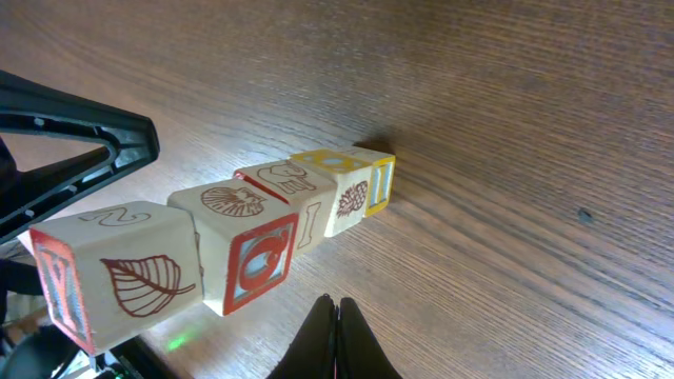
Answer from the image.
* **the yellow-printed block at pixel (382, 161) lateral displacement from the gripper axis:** right by 2.4cm
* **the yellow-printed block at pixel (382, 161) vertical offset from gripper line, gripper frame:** up by 1.1cm
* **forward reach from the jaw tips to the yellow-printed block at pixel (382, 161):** 9.4cm
